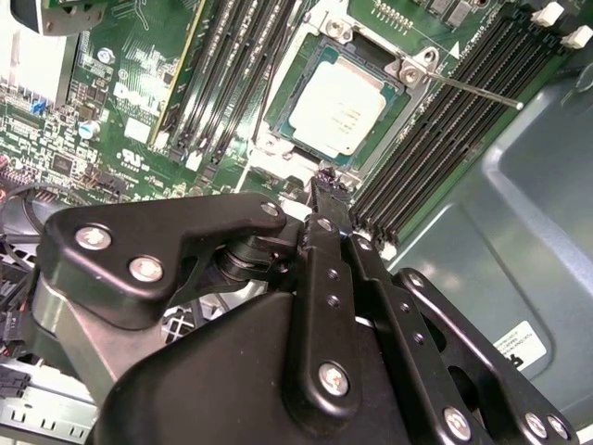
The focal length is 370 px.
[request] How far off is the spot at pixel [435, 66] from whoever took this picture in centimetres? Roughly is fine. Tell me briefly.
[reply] About 19 centimeters from the camera.
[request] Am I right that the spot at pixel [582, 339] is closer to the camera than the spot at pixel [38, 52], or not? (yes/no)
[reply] yes
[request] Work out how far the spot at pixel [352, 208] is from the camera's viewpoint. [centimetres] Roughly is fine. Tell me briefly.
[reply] Looks like 24 centimeters.
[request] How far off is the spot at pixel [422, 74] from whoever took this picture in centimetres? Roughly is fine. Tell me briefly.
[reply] Looks like 19 centimeters.
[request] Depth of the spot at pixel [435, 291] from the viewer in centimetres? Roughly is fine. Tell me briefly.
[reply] Somewhere near 12 centimeters.
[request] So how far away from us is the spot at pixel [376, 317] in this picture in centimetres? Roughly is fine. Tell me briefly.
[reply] Approximately 10 centimeters.
